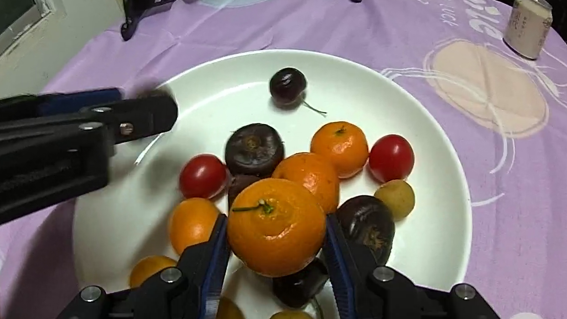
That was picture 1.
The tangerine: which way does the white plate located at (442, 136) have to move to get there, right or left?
left
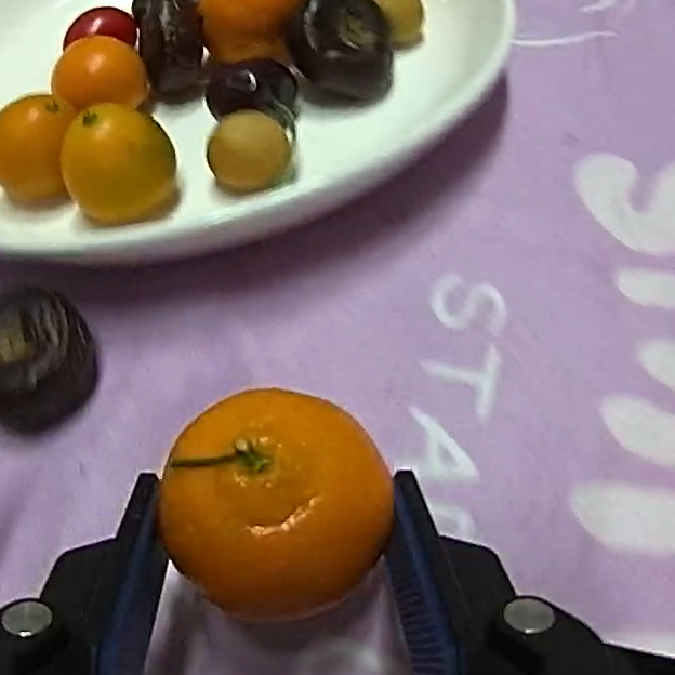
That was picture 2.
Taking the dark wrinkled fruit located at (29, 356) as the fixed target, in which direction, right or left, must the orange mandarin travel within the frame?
left
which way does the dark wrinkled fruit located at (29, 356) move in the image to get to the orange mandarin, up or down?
down
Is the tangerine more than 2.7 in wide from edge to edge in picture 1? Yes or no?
No
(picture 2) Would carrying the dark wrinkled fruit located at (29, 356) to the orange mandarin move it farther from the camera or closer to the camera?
closer
